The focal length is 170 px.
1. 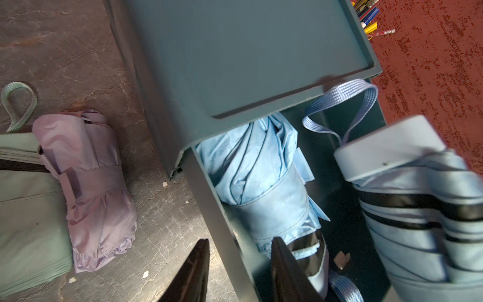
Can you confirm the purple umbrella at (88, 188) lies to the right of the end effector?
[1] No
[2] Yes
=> 1
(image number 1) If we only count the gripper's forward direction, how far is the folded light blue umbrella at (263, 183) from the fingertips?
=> 2.0 cm
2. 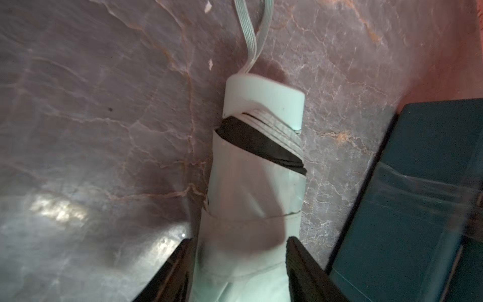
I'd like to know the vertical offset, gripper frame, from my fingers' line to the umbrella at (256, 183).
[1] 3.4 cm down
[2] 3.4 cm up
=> 2
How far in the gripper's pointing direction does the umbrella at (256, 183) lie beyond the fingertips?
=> 0.8 cm
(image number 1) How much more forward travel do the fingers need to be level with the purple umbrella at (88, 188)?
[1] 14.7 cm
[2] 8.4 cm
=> 2
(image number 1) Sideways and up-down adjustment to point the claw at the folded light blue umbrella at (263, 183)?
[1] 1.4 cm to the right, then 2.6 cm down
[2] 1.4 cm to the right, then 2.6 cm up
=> 2
